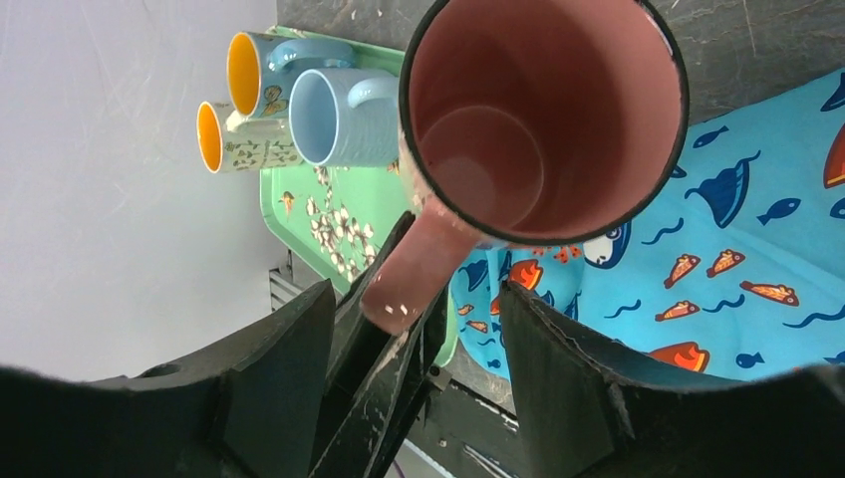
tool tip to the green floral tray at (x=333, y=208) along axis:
314 mm
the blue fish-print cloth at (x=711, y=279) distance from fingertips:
182 mm
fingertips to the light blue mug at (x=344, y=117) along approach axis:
246 mm
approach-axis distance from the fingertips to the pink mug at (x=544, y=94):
73 mm
